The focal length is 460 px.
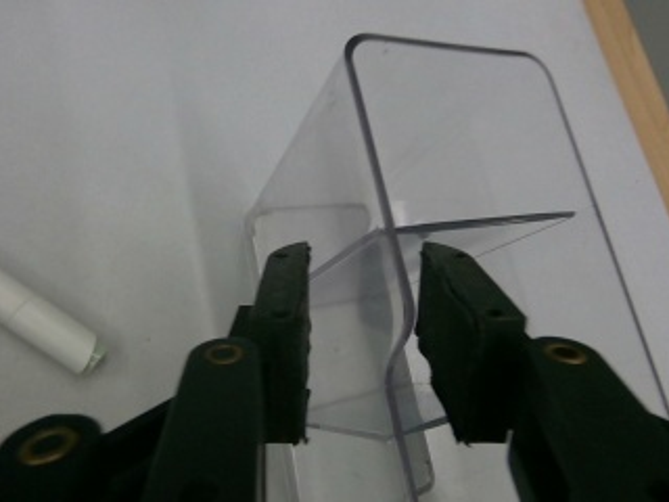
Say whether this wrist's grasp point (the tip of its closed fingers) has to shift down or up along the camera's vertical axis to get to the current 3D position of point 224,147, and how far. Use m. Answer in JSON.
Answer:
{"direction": "up", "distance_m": 0.050}

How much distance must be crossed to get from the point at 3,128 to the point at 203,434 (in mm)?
161

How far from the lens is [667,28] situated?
1173mm

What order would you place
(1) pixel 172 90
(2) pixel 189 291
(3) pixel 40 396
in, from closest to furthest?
(3) pixel 40 396 < (2) pixel 189 291 < (1) pixel 172 90

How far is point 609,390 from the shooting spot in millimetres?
61

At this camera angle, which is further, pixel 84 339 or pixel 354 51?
pixel 84 339

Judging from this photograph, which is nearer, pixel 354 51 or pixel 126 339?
pixel 354 51

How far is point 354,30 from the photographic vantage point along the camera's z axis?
0.783 feet

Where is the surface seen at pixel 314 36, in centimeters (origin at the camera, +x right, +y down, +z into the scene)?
(-1.0, -10.7, 22.7)

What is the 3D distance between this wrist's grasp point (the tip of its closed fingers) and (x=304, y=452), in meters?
0.089

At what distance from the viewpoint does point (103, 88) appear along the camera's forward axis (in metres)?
0.177

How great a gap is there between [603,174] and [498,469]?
0.193 m

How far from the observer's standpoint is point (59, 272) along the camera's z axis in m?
0.152

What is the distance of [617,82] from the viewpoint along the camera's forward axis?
0.362 meters

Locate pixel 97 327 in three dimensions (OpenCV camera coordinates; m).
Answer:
(-0.080, 0.026, 0.152)

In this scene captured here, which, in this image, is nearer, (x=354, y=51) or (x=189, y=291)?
(x=354, y=51)

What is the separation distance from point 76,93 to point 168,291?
8.5cm

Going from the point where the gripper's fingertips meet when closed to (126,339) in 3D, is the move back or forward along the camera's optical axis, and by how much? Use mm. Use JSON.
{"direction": "forward", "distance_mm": 42}

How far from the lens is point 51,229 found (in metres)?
0.155

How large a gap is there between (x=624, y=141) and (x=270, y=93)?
0.243m

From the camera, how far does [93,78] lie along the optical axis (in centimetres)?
17.6

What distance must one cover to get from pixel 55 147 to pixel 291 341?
141mm

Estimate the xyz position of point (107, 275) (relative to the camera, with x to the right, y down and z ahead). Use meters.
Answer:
(-0.080, 0.008, 0.158)

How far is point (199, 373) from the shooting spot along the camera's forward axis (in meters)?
0.063

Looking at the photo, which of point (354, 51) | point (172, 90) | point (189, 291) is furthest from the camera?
point (172, 90)

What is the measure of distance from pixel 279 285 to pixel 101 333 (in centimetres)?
9.9

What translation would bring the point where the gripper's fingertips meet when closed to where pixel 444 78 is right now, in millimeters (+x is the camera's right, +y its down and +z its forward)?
(22, -51, 6)
